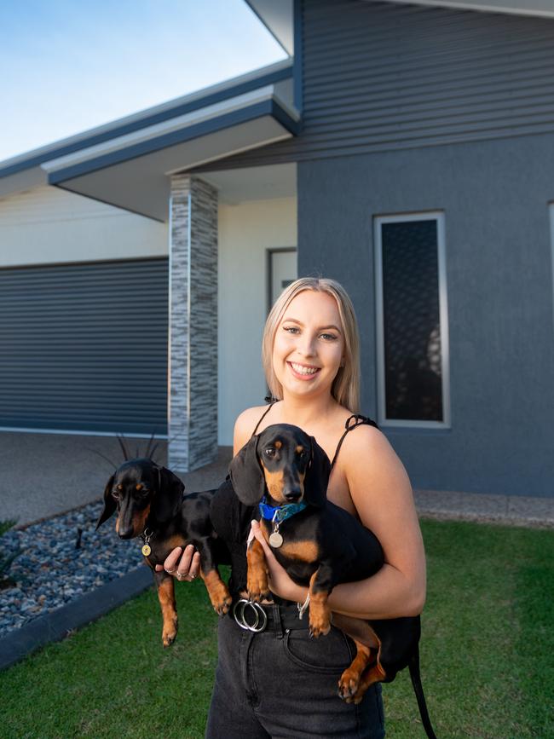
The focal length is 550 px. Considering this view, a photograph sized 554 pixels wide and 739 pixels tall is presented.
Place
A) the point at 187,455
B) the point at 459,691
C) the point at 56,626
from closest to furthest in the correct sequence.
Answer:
the point at 459,691 < the point at 56,626 < the point at 187,455

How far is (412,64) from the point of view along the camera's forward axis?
6223 mm

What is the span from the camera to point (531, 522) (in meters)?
4.83

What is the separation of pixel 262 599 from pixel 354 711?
1.22 feet

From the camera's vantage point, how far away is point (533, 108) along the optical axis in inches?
229

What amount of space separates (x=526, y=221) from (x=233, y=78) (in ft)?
17.3

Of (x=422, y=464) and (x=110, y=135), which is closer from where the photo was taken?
(x=422, y=464)

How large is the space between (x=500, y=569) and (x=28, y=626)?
304cm

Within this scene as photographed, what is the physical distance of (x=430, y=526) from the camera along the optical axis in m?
4.80

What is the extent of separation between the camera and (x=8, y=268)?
36.3 feet

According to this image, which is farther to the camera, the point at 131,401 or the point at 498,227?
the point at 131,401

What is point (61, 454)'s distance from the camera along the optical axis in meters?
8.24

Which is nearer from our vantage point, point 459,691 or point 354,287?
point 459,691

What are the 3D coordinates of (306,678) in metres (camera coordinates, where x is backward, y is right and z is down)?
(-1.18, 0.06, 0.67)

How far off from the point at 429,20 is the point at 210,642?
21.8ft

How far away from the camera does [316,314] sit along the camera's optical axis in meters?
1.26

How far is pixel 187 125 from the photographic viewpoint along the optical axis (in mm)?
6113

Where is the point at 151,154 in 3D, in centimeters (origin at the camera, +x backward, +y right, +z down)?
(-639, -147, -251)

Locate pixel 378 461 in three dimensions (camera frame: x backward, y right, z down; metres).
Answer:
(-1.15, 0.22, 0.19)

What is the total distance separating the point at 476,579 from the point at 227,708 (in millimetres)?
2863

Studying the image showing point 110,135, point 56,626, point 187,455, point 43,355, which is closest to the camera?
point 56,626

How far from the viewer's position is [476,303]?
19.4 ft

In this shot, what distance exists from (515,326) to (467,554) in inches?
107
